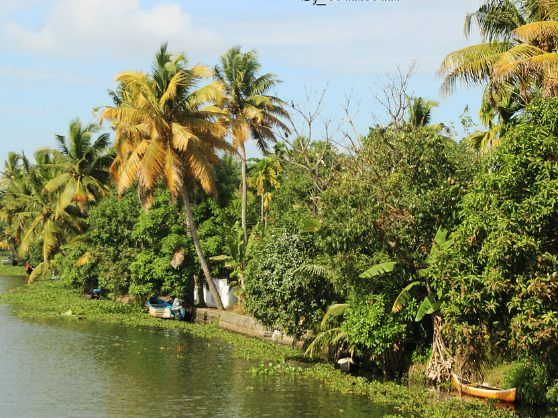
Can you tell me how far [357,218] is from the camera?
15262 mm

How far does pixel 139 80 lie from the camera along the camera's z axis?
91.2 feet

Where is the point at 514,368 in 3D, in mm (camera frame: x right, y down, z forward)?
(5744, 3884, 15433)

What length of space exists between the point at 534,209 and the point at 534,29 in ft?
16.8

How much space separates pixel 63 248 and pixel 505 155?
34.8m

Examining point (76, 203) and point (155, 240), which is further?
point (76, 203)

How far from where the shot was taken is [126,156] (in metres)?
29.4

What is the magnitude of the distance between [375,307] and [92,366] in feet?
29.5

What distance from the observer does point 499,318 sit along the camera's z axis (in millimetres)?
12828

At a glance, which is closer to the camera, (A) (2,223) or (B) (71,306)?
(B) (71,306)

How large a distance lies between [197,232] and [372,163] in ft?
53.3

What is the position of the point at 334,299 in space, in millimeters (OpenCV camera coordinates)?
(1810, 2960, 20487)

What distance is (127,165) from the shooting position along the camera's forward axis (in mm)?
27418

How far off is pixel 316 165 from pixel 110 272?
19102mm

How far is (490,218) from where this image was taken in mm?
12200

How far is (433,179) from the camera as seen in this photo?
15.5 m

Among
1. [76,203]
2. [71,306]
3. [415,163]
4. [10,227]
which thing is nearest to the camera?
[415,163]

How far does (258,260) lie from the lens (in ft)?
71.0

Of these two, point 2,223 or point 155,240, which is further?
point 2,223

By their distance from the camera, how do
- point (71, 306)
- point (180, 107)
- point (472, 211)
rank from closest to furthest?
point (472, 211)
point (180, 107)
point (71, 306)

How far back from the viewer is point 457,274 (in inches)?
499

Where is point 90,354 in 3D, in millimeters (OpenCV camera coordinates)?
(-6479, 5005, 21084)

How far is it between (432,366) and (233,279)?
16549 millimetres
